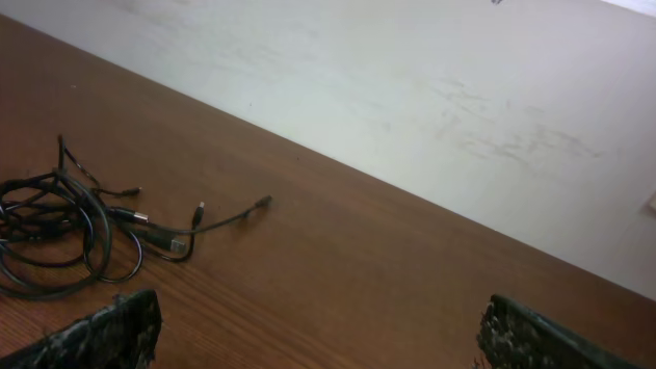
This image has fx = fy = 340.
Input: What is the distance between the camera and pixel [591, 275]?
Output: 22.7 in
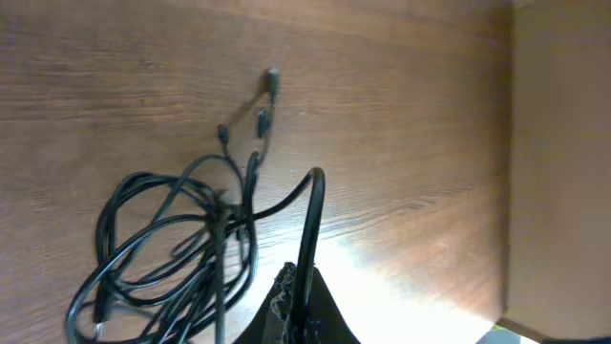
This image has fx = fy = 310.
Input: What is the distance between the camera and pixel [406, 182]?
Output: 20.2 in
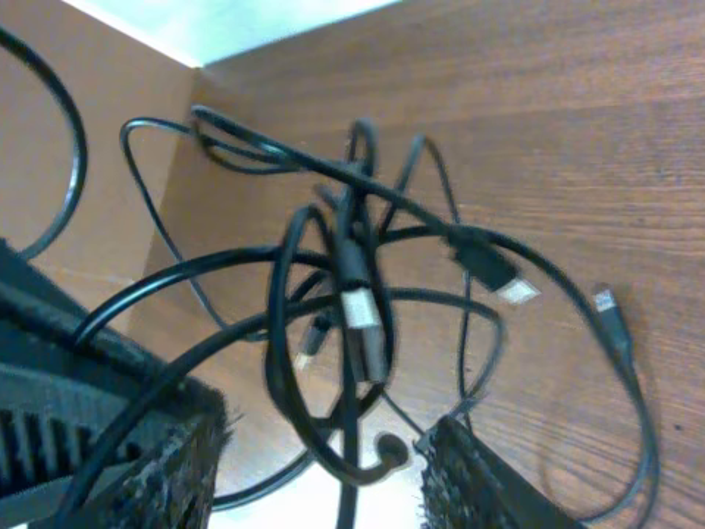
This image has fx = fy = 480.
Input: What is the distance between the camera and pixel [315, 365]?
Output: 20.3 in
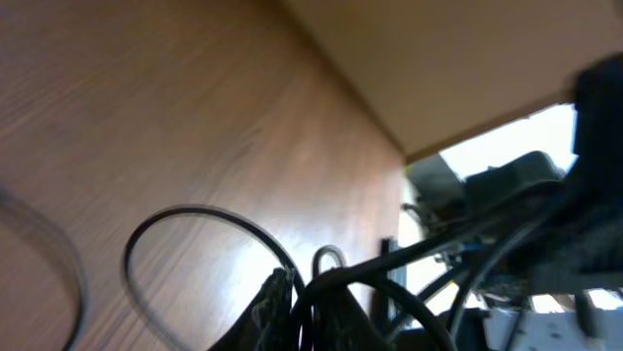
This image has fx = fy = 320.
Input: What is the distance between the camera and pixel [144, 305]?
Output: 11.0 in
